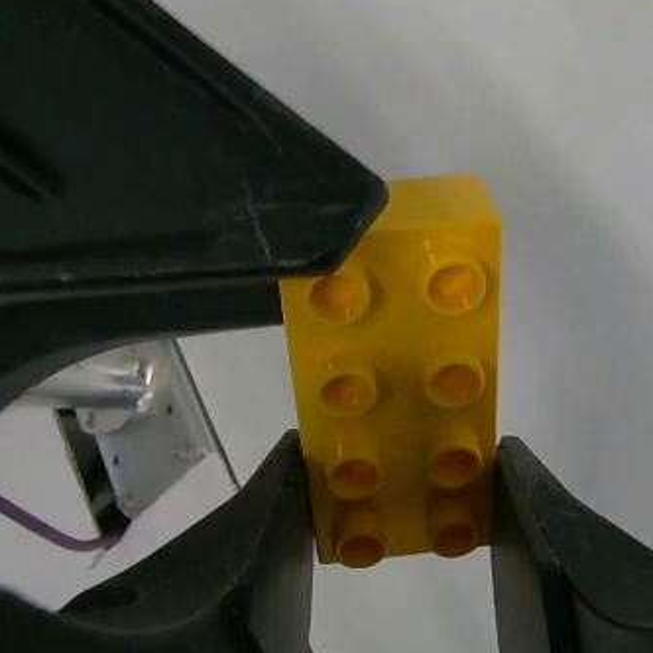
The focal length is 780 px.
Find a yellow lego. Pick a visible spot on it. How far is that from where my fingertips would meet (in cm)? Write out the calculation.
Where the fingertips would meet: at (406, 451), depth ~ 14.9 cm
Yellow lego: at (392, 335), depth ~ 10.9 cm
Forward = object depth - fingertip depth = 10.9 - 14.9 = -4.0 cm
Right of the fingertips ~ -0.1 cm
Down from the fingertips ~ -2.2 cm
Distance = sqrt(forward**2 + right**2 + down**2) = sqrt((-4.0)**2 + (-0.1)**2 + (-2.2)**2) = 4.6 cm
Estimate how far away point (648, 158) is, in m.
0.337
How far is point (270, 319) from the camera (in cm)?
15.6
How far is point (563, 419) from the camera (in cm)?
34.8
